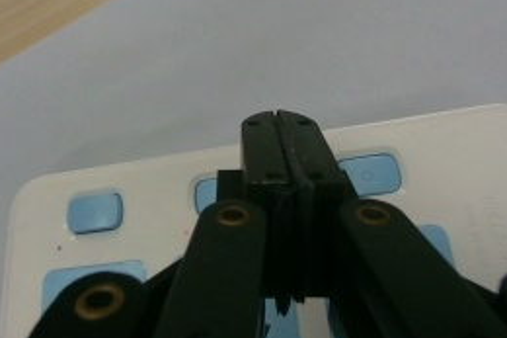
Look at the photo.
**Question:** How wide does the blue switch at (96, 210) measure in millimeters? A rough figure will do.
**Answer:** 11 mm.

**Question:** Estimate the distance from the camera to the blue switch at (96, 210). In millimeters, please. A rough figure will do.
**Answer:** 132 mm.

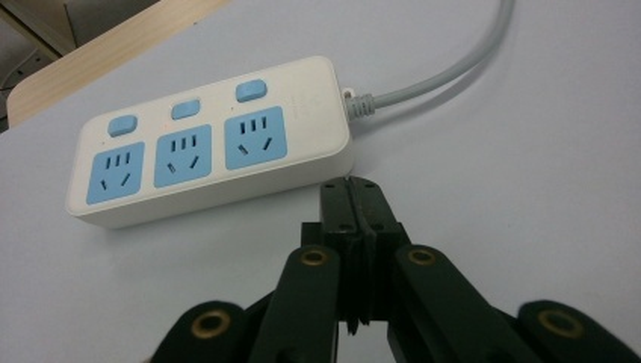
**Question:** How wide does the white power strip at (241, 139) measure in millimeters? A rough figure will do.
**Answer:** 74 mm.

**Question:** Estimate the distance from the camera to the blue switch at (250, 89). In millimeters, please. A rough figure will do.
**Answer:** 190 mm.

